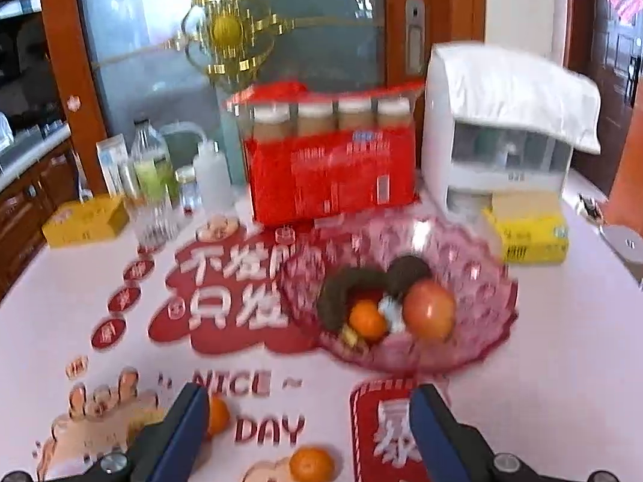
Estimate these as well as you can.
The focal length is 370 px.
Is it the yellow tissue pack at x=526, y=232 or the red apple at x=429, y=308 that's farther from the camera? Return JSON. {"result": "yellow tissue pack"}
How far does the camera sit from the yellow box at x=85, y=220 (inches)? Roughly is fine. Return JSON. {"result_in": 23}
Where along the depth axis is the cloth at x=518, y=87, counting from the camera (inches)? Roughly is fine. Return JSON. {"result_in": 16}
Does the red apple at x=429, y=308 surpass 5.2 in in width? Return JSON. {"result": false}
